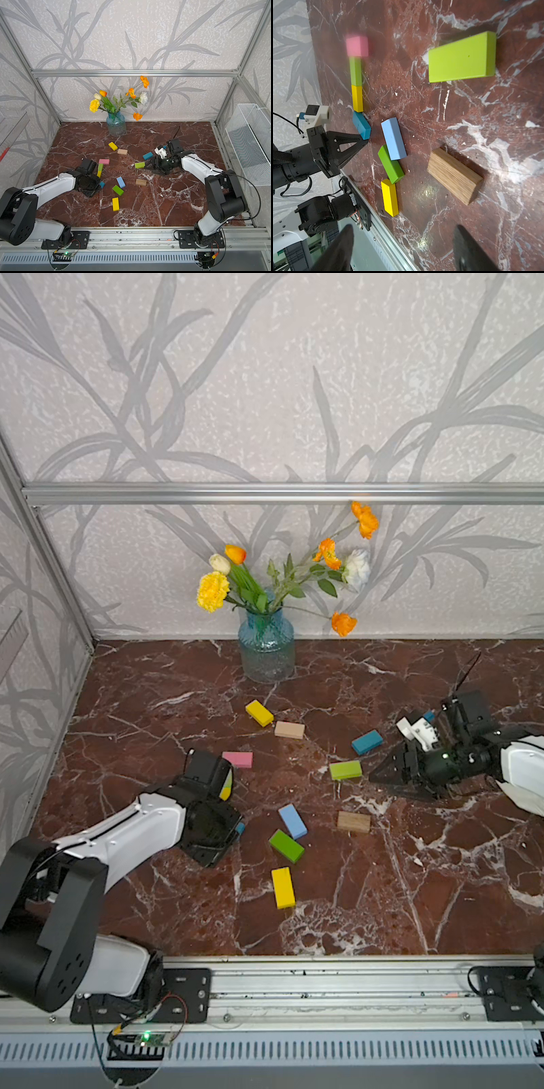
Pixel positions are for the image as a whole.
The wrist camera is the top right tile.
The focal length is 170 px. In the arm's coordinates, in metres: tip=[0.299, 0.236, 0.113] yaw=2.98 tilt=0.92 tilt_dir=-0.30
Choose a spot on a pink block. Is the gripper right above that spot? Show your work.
Pink block: pixel (357, 46)
Spot straight below the gripper: (494, 169)
Offset right in the picture ~ -0.244 m
Offset up in the picture ~ 0.115 m
Picture right, in the arm's axes = (cos(yaw), sin(yaw)) = (cos(2.98), sin(2.98)) = (-0.987, 0.161)
Picture up, in the arm's axes = (-sin(yaw), cos(yaw)) = (-0.161, -0.987)
Move = offset right * picture right + offset up * picture up = -0.244 * (-0.987, 0.161) + 0.115 * (-0.161, -0.987) = (0.222, -0.153) m
Goal = tip + move = (0.299, 0.236) + (0.222, -0.153) = (0.521, 0.083) m
Length of the move = sqrt(0.222**2 + (-0.153)**2) = 0.270 m
Lined up (within 0.02 m)? 0.270 >= 0.02, so no
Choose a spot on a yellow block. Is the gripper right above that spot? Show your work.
Yellow block: pixel (357, 98)
Spot straight below the gripper: (494, 169)
Offset right in the picture ~ -0.273 m
Offset up in the picture ~ 0.029 m
Picture right, in the arm's axes = (cos(yaw), sin(yaw)) = (cos(2.98), sin(2.98)) = (-0.987, 0.161)
Picture up, in the arm's axes = (-sin(yaw), cos(yaw)) = (-0.161, -0.987)
Move = offset right * picture right + offset up * picture up = -0.273 * (-0.987, 0.161) + 0.029 * (-0.161, -0.987) = (0.265, -0.073) m
Goal = tip + move = (0.299, 0.236) + (0.265, -0.073) = (0.564, 0.163) m
Length of the move = sqrt(0.265**2 + (-0.073)**2) = 0.275 m
Lined up (within 0.02 m)? 0.275 >= 0.02, so no
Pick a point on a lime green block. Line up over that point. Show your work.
Lime green block: pixel (355, 71)
Spot straight below the gripper: (494, 169)
Offset right in the picture ~ -0.269 m
Offset up in the picture ~ 0.079 m
Picture right, in the arm's axes = (cos(yaw), sin(yaw)) = (cos(2.98), sin(2.98)) = (-0.987, 0.161)
Picture up, in the arm's axes = (-sin(yaw), cos(yaw)) = (-0.161, -0.987)
Move = offset right * picture right + offset up * picture up = -0.269 * (-0.987, 0.161) + 0.079 * (-0.161, -0.987) = (0.253, -0.121) m
Goal = tip + move = (0.299, 0.236) + (0.253, -0.121) = (0.552, 0.115) m
Length of the move = sqrt(0.253**2 + (-0.121)**2) = 0.280 m
Lined up already (within 0.02 m)? 0.280 >= 0.02, so no
